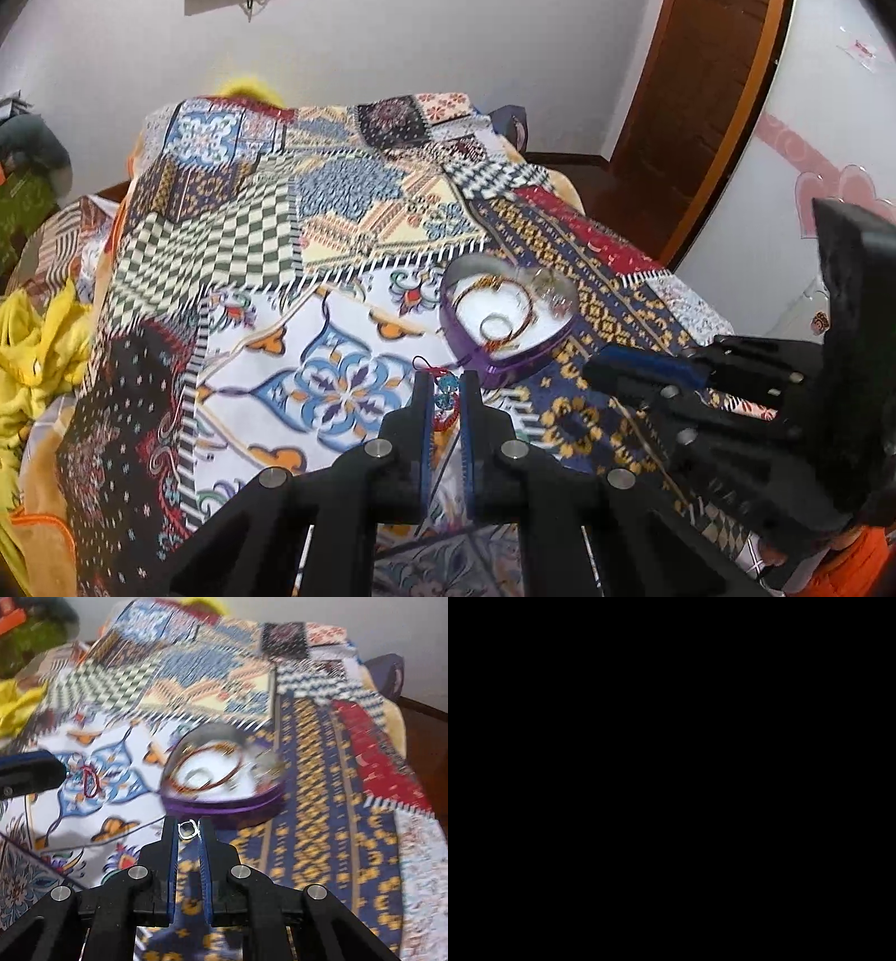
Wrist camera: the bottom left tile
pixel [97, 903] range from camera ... 6.0 centimeters
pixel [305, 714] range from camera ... 28.4 centimeters
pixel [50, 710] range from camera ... 29.9 centimeters
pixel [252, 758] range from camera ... 20.6 centimeters
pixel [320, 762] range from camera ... 22.9 centimeters
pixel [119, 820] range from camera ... 19.3 centimeters
